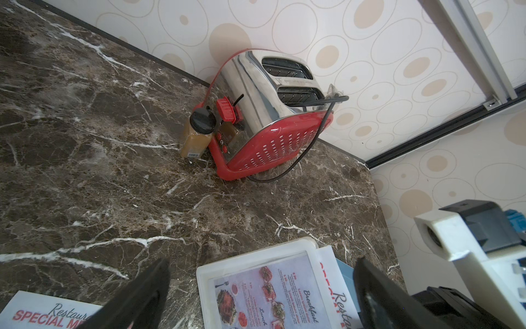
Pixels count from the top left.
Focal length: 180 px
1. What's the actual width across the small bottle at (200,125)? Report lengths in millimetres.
Around 49 mm, I'd say.
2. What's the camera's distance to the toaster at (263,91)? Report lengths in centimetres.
Somewhere near 30.2 cm.
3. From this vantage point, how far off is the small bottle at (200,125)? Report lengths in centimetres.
30.6 cm, roughly.
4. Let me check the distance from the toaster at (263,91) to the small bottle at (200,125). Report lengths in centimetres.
roughly 11.7 cm
